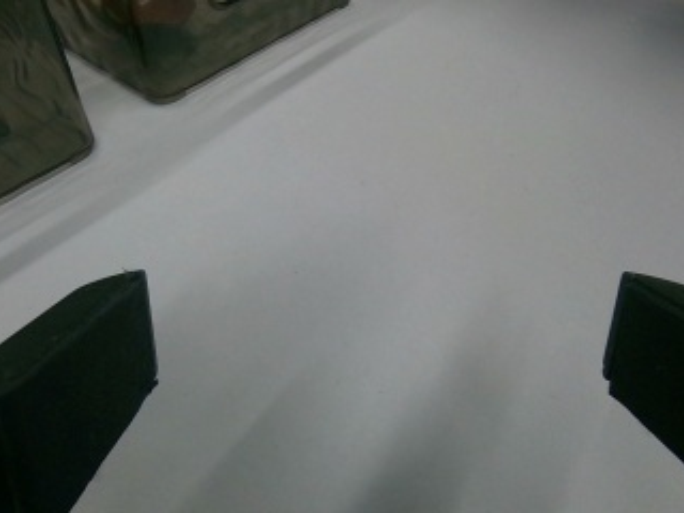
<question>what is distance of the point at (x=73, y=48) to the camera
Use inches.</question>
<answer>Close to 8.6 inches.</answer>
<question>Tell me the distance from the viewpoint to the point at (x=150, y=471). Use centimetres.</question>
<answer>12.0 centimetres, roughly.</answer>
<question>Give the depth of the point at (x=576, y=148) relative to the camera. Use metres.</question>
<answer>It's 0.220 metres away.</answer>
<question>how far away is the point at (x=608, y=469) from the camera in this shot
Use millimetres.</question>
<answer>Depth: 131 millimetres.</answer>
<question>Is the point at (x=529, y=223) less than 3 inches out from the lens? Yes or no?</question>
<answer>No</answer>
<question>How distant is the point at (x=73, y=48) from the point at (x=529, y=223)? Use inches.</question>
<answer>Roughly 8.8 inches.</answer>
